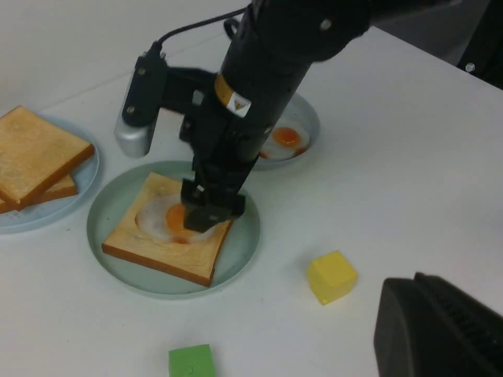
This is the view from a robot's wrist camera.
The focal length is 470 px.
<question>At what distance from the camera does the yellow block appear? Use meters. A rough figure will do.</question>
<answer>~0.46 m</answer>
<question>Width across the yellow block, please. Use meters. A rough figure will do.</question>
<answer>~0.05 m</answer>
